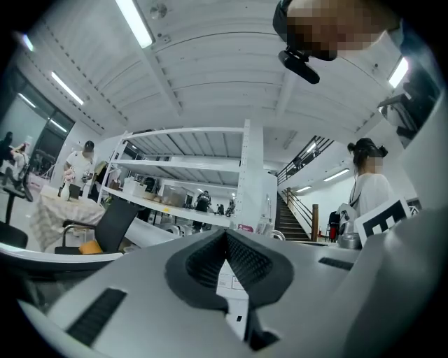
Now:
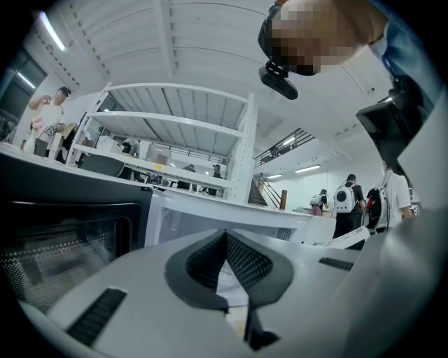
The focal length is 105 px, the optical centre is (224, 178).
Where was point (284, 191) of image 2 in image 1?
[315, 206]
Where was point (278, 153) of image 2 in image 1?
[303, 163]
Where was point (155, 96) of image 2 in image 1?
[164, 140]
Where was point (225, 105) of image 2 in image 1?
[224, 138]
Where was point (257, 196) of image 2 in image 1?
[287, 214]
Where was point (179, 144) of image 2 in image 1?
[192, 180]
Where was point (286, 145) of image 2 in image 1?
[309, 152]
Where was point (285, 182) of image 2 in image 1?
[315, 193]
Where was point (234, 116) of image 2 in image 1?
[237, 144]
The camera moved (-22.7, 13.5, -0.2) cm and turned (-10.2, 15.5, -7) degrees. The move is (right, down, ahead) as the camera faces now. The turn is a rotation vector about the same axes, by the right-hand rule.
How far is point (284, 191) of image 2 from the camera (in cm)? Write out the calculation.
In image 1: (315, 206)
Lens distortion: too large to triangulate
Estimated depth ≈ 347.5 cm
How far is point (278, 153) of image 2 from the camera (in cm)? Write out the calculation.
In image 1: (303, 163)
Lens distortion: too large to triangulate
Estimated depth ≈ 468.8 cm
